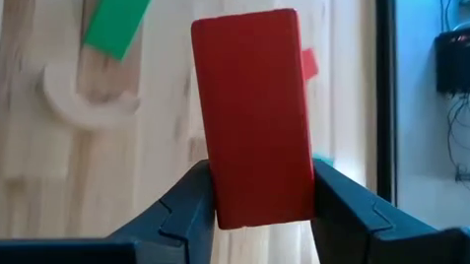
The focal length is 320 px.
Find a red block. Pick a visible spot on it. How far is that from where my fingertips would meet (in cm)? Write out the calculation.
Where the fingertips would meet: at (260, 173), depth ≈ 10.9 cm
Red block: at (254, 116), depth ≈ 8.8 cm
Ahead = object depth - fingertip depth = 8.8 - 10.9 = -2.1 cm
Right of the fingertips ≈ -0.4 cm
Down from the fingertips ≈ -1.9 cm
Distance = sqrt(ahead^2 + right^2 + down^2) = sqrt((-2.1)^2 + (-0.4)^2 + (-1.9)^2) = 2.9 cm
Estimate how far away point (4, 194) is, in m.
0.189
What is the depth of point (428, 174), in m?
2.428
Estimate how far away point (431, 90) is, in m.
2.511
